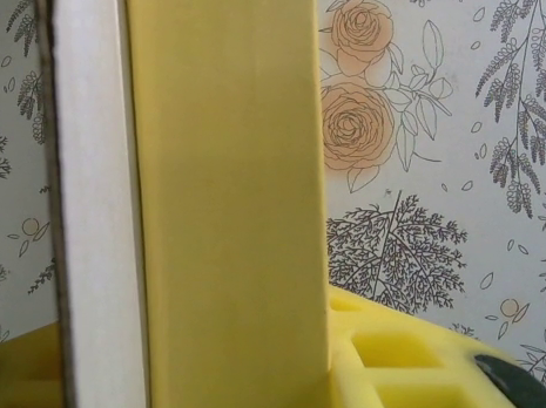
### Give the end-effector-frame move to the paper box near (221, 129), all three parts. [cm]
left 0.2 cm, up 4.8 cm, back 1.6 cm

